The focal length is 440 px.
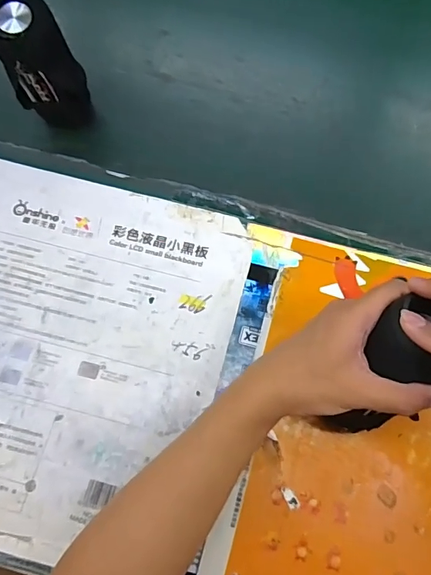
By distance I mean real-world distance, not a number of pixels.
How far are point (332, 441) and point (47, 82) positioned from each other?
46.8cm

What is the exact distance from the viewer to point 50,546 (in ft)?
1.32

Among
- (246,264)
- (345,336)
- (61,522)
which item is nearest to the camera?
(345,336)

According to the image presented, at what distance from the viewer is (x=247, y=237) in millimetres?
487

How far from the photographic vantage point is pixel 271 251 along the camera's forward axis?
0.48 meters

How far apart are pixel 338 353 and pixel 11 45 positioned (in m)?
0.41

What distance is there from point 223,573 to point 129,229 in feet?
1.14

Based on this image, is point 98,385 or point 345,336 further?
point 98,385

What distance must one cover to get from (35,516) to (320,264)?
0.37 m

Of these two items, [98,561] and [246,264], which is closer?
[98,561]

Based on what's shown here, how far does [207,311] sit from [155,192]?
0.15 meters

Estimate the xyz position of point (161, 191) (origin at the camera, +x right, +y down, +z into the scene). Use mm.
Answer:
(-61, -111, 508)

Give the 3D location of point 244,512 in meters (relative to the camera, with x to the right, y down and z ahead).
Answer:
(0.027, 0.205, 0.404)

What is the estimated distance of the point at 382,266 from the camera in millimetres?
471

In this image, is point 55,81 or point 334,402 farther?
point 55,81

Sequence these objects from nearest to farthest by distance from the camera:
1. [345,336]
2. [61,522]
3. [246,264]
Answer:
[345,336], [61,522], [246,264]

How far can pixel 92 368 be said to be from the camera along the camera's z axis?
0.45 m

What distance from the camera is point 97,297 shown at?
1.550 ft

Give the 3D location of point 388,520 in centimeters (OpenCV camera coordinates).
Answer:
(15.9, 21.4, 39.8)

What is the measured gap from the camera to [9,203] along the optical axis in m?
0.51

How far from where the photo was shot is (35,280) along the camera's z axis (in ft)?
1.60

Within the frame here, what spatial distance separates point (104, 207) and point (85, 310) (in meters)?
0.12

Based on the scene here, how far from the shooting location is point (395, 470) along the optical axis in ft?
1.35
